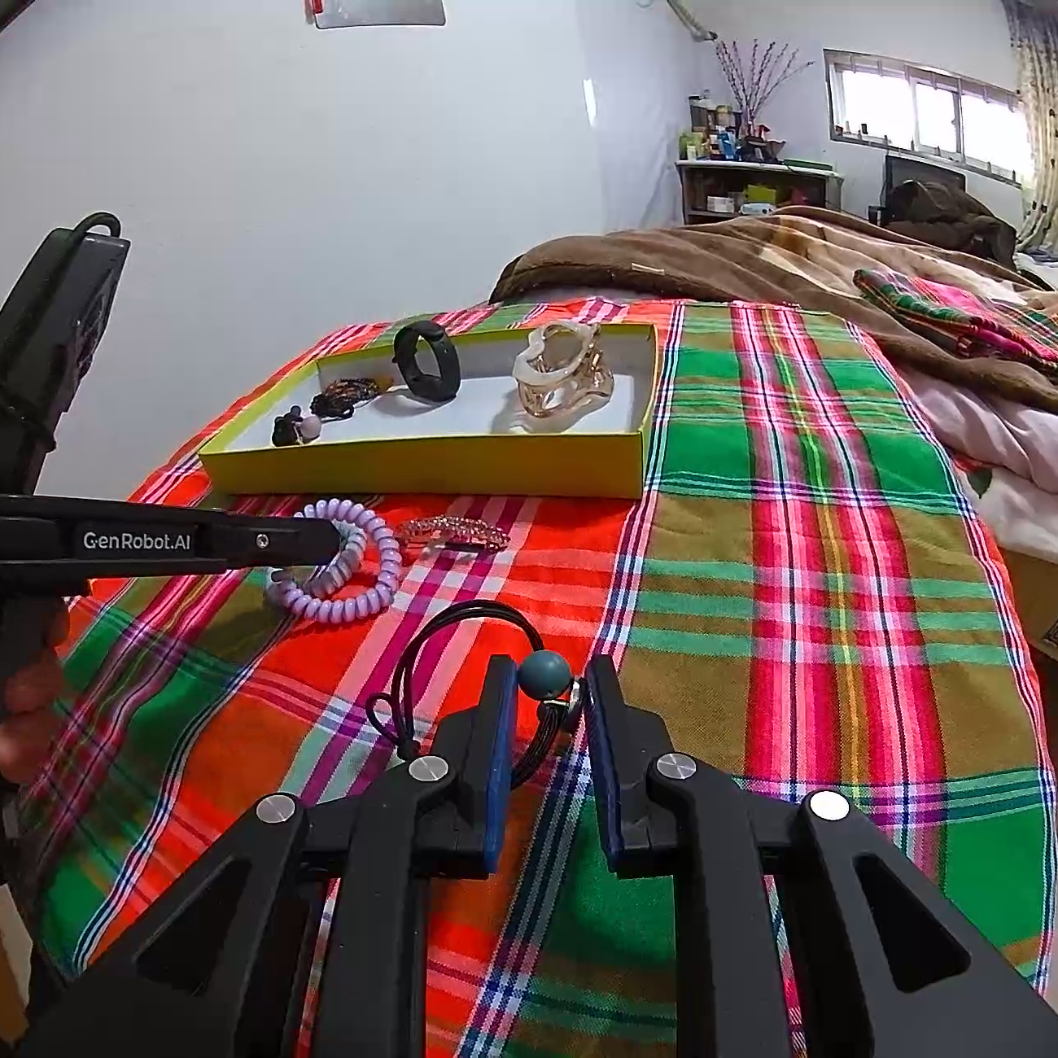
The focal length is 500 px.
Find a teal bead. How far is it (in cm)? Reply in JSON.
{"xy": [542, 674], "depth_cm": 11.6}
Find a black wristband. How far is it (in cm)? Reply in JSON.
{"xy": [434, 387], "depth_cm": 32.3}
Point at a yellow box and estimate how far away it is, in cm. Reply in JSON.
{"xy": [469, 446], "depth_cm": 21.7}
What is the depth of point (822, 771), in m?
0.117
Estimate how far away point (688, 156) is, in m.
1.751
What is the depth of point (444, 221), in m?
1.087
